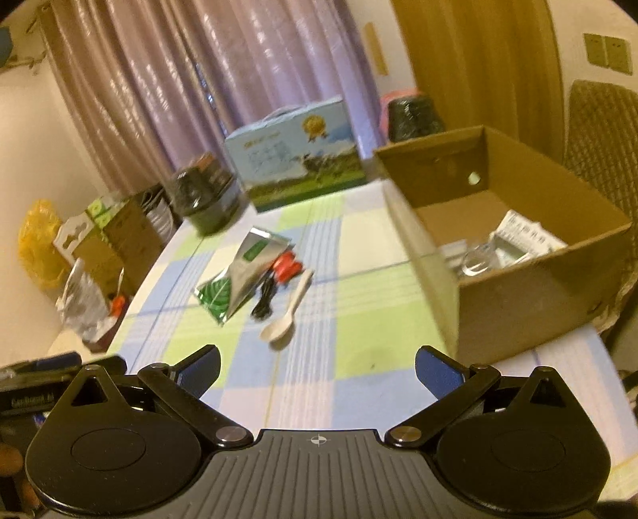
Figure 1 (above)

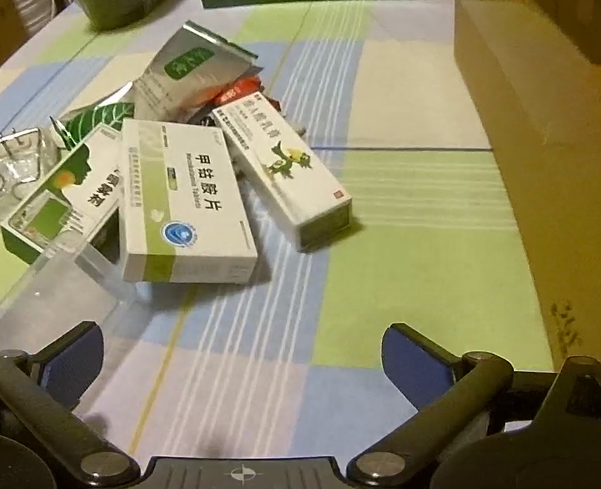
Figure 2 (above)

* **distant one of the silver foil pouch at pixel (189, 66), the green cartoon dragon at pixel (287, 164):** The silver foil pouch
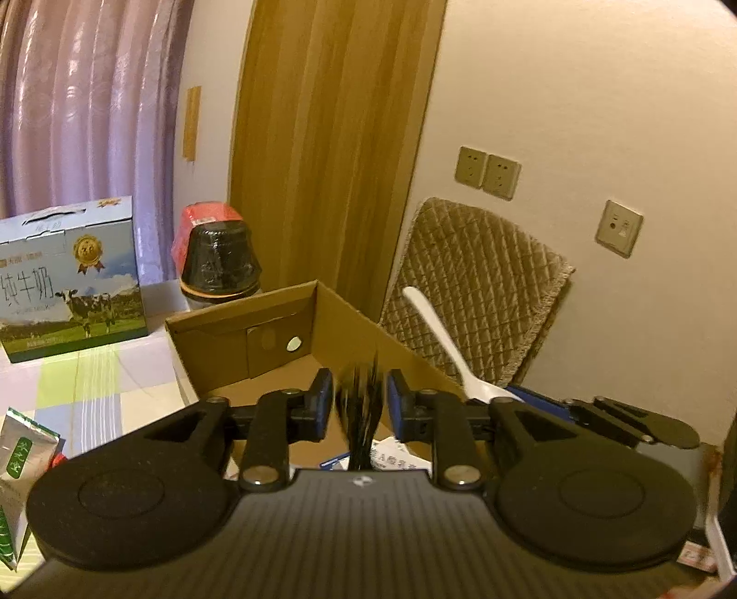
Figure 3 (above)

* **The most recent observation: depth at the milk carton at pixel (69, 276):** 0.35m
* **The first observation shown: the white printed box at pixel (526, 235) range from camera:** 0.26m
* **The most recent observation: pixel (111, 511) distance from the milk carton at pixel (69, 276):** 0.48m
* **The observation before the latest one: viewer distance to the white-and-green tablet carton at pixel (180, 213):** 0.26m
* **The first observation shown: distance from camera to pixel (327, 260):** 0.49m
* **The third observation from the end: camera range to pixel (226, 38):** 1.12m
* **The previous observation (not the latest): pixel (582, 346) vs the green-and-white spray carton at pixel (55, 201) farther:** The green-and-white spray carton at pixel (55, 201)
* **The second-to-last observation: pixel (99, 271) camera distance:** 0.25m
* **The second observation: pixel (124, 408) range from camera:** 0.22m
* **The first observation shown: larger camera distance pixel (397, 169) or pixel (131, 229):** Pixel (131, 229)
